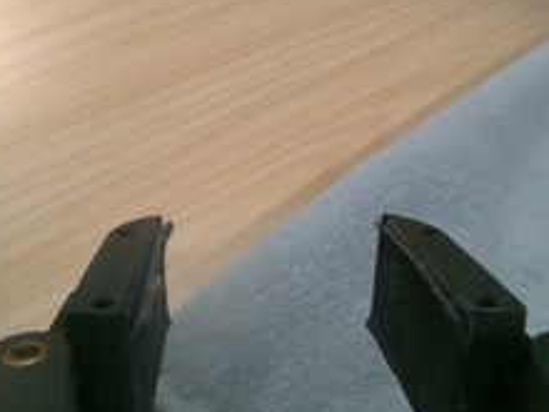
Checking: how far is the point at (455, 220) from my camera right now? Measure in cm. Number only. 19.0
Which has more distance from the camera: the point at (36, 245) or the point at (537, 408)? point at (36, 245)
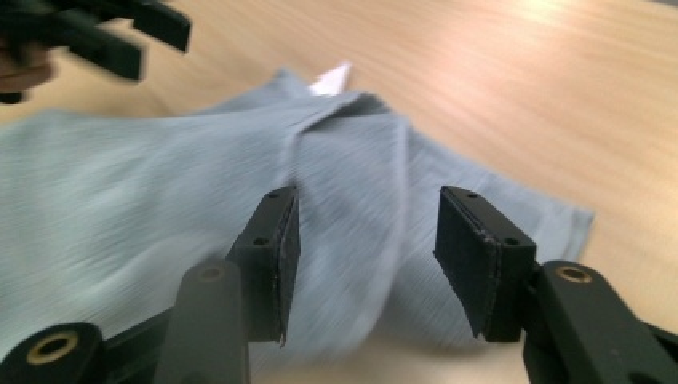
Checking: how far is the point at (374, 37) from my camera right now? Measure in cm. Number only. 33.6
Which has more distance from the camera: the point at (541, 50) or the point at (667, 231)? point at (541, 50)
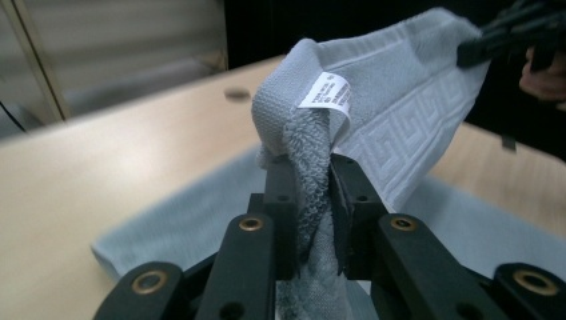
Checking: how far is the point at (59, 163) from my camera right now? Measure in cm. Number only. 33.9
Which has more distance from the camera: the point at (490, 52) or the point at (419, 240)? point at (490, 52)
